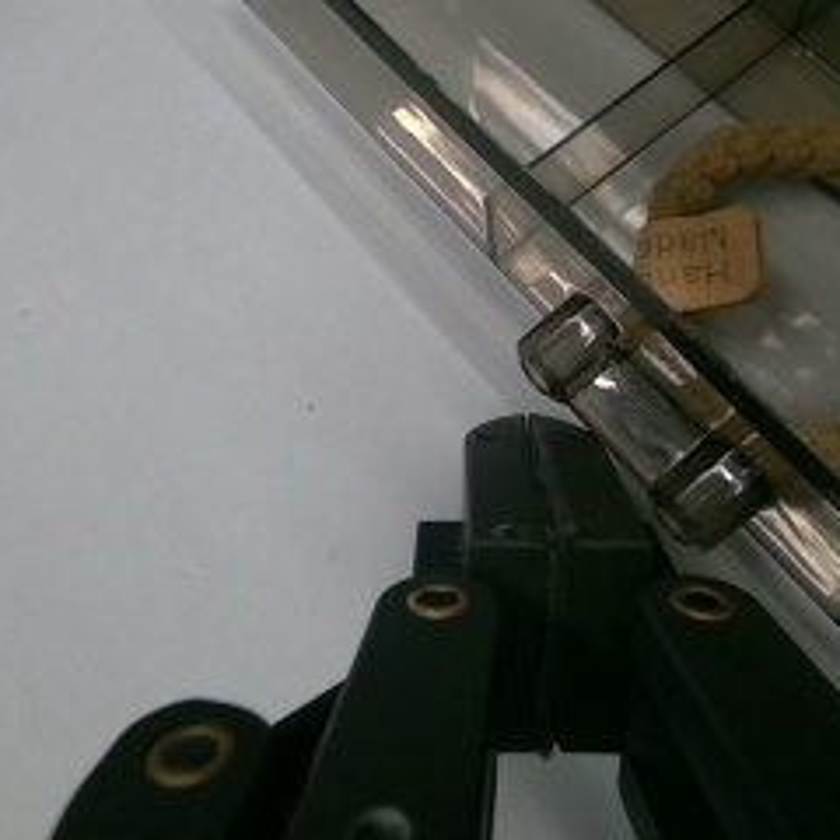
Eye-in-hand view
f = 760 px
What distance is the small tag located at <698, 250> from the camera at? Use centimeters. Round it. -> 9cm
I'm wondering whether the small tag located at <698, 250> is less wide than 3cm. -> yes
